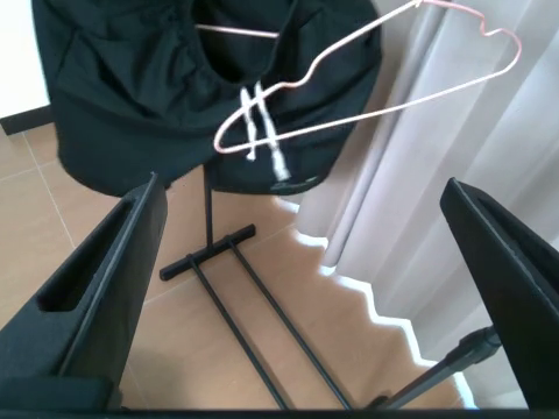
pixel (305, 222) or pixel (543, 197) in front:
pixel (543, 197)
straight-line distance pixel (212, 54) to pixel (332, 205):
0.93 metres
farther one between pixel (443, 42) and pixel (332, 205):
pixel (332, 205)
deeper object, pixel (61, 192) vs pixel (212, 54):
pixel (61, 192)
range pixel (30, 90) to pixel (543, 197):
1.91 metres
